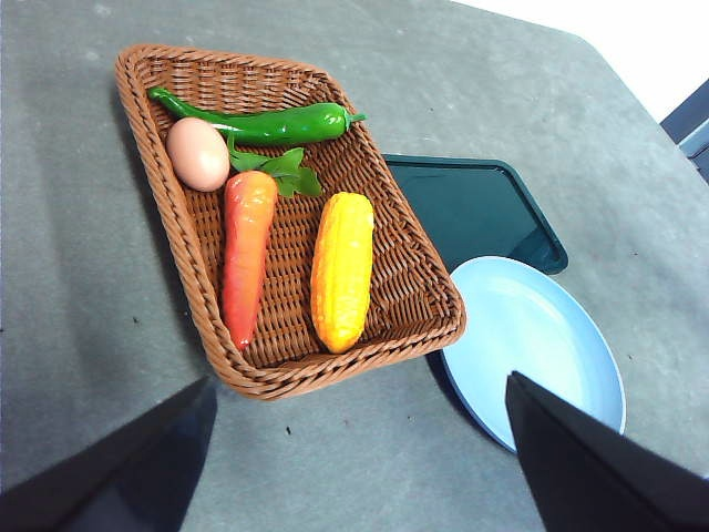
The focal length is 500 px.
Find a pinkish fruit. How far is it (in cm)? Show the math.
Location: (197, 153)
Edge pixels: (185, 117), (213, 191)
Apparent size = √((213 - 185)² + (191 - 117)²) = 79 px
True size ≈ 5.8 cm
Depth = focal length · true size / apparent size = 500 · 5.8 / 79 = 36.7 cm
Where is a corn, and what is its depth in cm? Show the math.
Location: (341, 269)
Edge pixels: (312, 270), (372, 275)
Apparent size = √((372 - 312)² + (275 - 270)²) = 60 px
True size ≈ 4.5 cm
Depth = focal length · true size / apparent size = 500 · 4.5 / 60 = 37.5 cm
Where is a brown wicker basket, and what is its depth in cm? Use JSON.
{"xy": [434, 328], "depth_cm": 36.3}
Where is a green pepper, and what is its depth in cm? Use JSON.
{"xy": [267, 123], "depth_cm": 43.1}
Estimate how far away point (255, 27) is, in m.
0.583
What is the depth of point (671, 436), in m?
0.506
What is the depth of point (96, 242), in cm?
35.4
